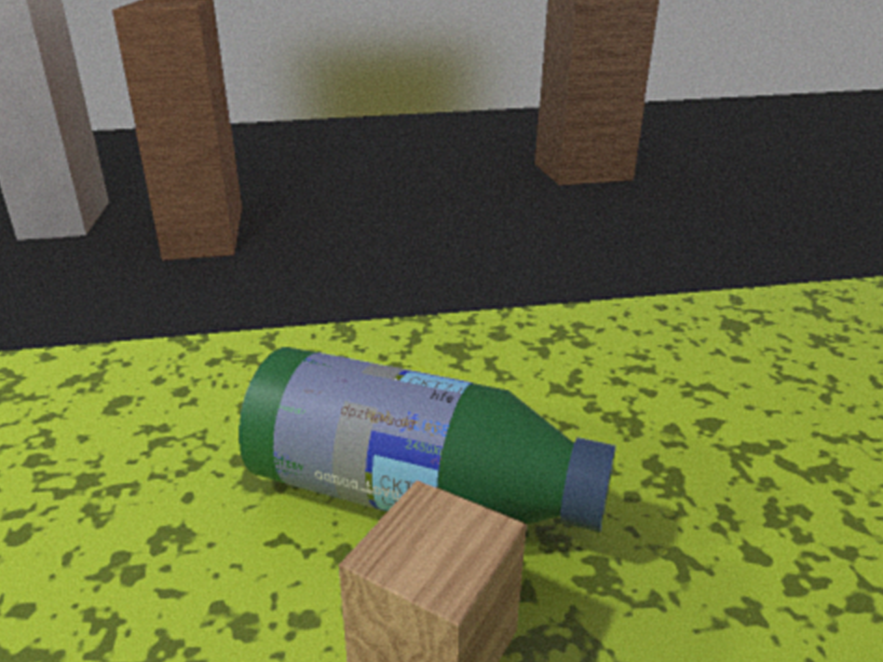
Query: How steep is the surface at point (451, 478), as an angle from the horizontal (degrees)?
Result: 69 deg
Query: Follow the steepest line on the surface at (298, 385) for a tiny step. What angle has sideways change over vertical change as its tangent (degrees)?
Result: 65 deg
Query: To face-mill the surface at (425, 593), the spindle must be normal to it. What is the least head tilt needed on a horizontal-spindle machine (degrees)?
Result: 89 deg
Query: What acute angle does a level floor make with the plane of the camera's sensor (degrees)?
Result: 61 deg
